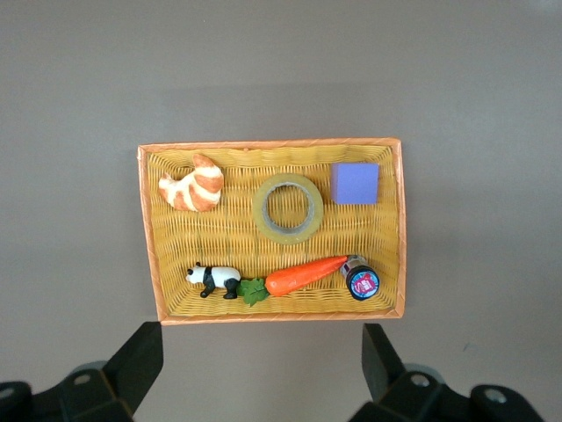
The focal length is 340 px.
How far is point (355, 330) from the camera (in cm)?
61.2
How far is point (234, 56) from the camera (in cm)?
54.8
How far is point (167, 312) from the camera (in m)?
0.547
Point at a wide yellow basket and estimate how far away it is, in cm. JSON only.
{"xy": [221, 236], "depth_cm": 58.5}
